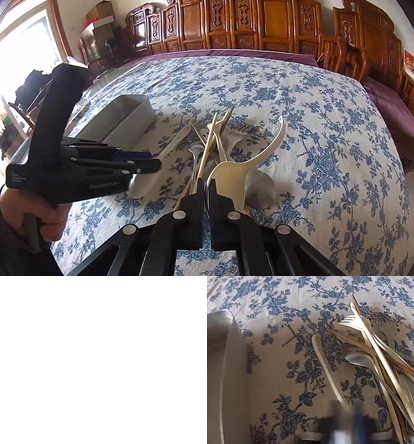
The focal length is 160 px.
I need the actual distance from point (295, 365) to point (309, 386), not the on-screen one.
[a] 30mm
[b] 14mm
[a] 30mm

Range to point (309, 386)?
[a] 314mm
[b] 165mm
[b] 165mm

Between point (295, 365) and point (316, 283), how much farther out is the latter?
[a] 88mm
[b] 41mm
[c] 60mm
[a] 88mm

